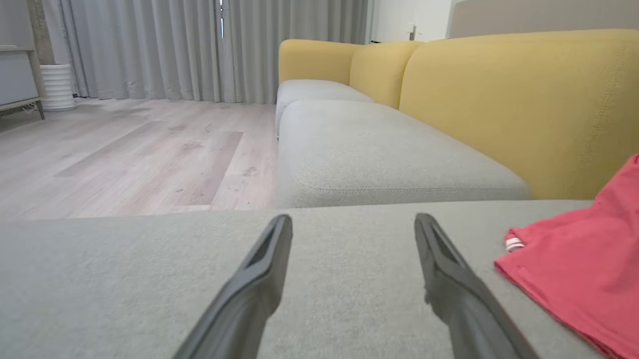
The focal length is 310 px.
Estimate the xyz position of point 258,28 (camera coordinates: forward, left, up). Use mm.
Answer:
(3316, 608, 1544)

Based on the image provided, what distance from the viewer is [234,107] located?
125.98 inches

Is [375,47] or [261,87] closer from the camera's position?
[375,47]

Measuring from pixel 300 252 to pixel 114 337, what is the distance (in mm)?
153

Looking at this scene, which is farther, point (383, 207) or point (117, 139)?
point (117, 139)

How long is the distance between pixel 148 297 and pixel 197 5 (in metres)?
3.61

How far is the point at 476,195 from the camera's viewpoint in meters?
0.61

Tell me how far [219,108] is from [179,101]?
0.64m

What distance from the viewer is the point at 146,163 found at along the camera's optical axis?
64.32 inches

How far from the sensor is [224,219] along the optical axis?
1.233 feet

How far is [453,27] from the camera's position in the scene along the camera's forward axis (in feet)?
5.38

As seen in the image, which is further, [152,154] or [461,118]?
[152,154]

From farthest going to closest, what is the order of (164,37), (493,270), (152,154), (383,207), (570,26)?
1. (164,37)
2. (152,154)
3. (570,26)
4. (383,207)
5. (493,270)

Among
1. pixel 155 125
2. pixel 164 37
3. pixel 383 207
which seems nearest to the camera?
pixel 383 207

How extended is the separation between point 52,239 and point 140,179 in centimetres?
123.6

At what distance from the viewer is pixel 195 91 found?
136.97 inches

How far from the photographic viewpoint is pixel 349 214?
0.40m

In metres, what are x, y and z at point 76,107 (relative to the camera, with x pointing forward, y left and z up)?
(2.857, 2.087, 0.619)

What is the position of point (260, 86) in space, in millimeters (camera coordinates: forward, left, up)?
(3515, 634, 1009)

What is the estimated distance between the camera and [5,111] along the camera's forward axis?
2453mm

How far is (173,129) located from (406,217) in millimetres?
2254

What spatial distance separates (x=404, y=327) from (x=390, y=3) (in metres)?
2.91

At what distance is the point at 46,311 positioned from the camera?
0.751 feet
